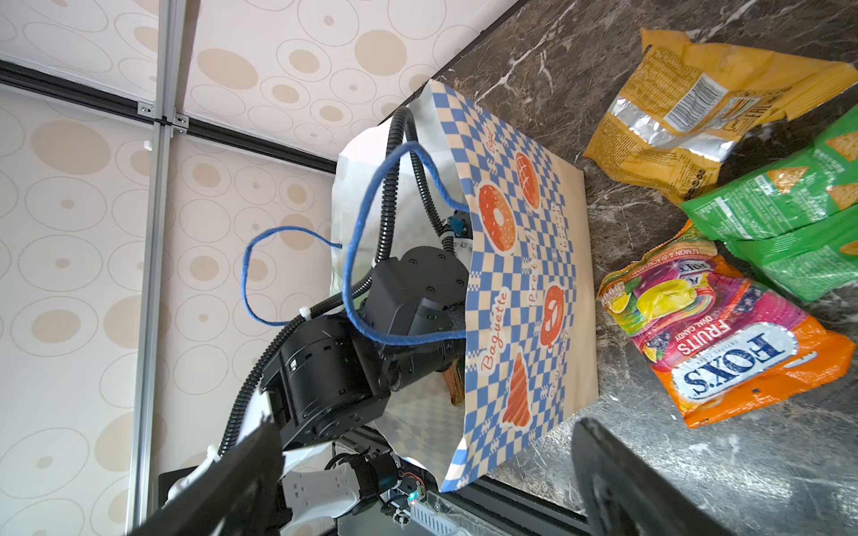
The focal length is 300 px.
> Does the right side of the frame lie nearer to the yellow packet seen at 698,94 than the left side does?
yes
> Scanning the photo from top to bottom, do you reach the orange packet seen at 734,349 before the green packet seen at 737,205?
no
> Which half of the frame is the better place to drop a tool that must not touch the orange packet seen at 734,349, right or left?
left
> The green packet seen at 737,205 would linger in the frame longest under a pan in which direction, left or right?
right
